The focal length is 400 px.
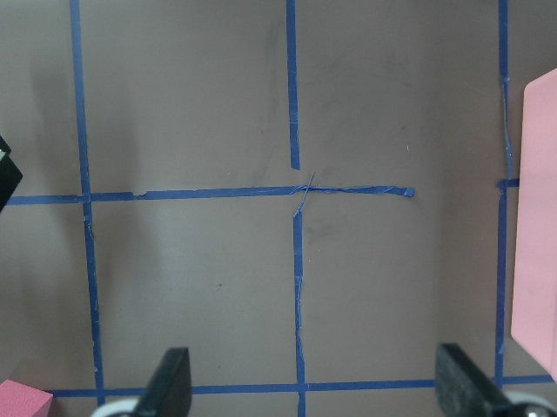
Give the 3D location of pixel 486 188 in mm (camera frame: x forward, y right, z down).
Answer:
(459, 235, -25)

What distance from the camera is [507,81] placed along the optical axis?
0.448 meters

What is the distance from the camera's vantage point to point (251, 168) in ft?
1.513

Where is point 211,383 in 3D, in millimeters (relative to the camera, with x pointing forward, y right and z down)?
(485, -82, 209)

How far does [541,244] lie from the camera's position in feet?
1.349

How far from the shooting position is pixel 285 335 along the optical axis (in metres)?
0.478

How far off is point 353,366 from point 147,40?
17.49 inches

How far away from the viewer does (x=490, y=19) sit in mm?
442

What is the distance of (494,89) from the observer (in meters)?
0.449

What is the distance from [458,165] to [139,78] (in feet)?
1.221

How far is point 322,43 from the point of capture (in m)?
0.447

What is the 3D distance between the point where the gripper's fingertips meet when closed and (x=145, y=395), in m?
0.069

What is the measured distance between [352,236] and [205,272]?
0.574 feet

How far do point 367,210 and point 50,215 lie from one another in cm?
36.7

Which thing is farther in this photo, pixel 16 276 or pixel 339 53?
pixel 16 276

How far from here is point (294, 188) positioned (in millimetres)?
463

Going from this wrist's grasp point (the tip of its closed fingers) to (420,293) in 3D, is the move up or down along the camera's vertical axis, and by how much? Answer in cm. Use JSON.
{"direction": "down", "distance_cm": 4.0}

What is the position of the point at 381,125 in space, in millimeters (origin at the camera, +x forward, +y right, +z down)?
(455, 115, -95)

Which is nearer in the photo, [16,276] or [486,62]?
[486,62]

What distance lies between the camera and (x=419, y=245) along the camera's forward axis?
46.6cm

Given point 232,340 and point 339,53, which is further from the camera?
point 232,340

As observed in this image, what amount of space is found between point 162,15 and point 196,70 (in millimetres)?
71

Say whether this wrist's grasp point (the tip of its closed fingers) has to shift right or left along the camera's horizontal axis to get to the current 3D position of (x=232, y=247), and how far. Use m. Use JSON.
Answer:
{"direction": "left", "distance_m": 0.067}

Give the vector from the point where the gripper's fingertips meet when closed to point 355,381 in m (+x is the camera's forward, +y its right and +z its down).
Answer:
(0.322, 0.078, 0.148)

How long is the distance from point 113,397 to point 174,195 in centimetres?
25.8
